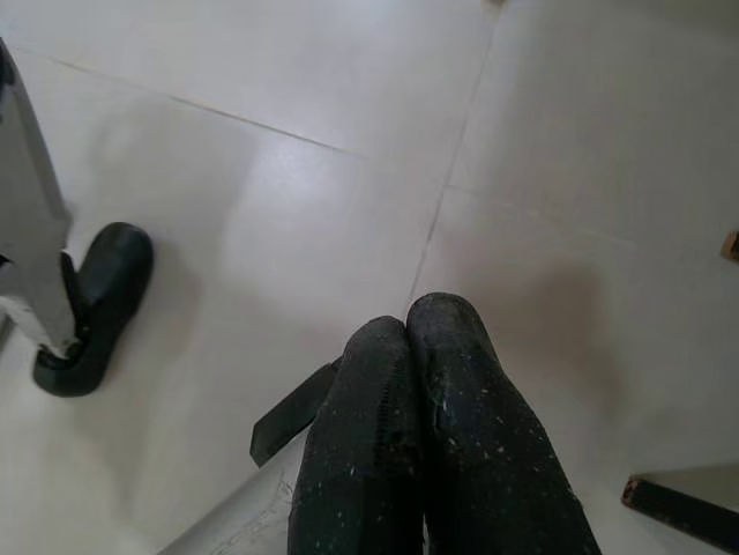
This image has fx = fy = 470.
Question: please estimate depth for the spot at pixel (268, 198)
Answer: Roughly 54.7 cm from the viewpoint.

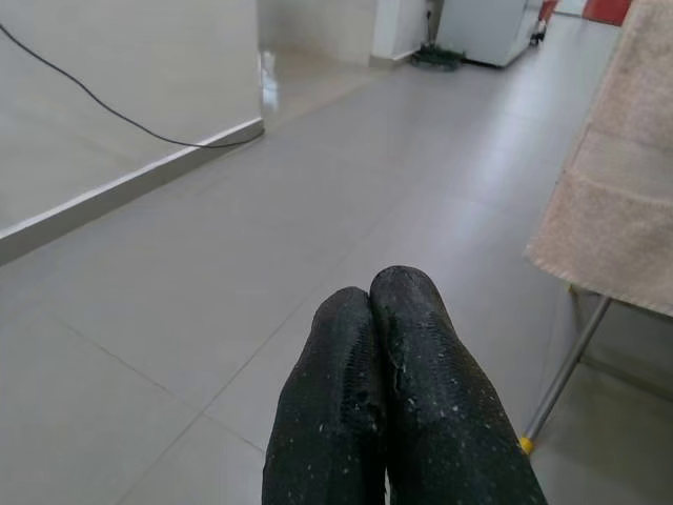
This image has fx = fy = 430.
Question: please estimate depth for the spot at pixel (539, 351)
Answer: Roughly 98.6 cm from the viewpoint.

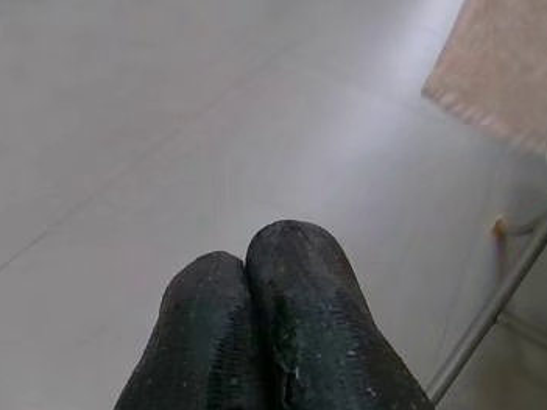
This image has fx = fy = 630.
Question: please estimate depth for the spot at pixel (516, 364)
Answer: Roughly 95.5 cm from the viewpoint.

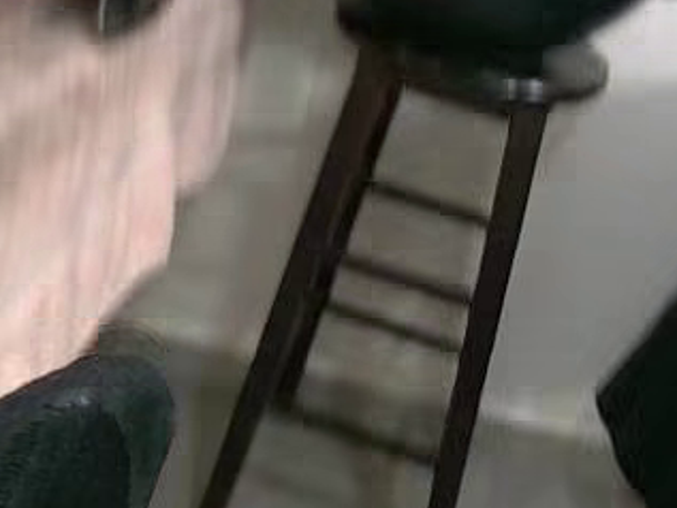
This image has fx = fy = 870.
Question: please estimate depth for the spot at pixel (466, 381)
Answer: Roughly 85.0 cm from the viewpoint.

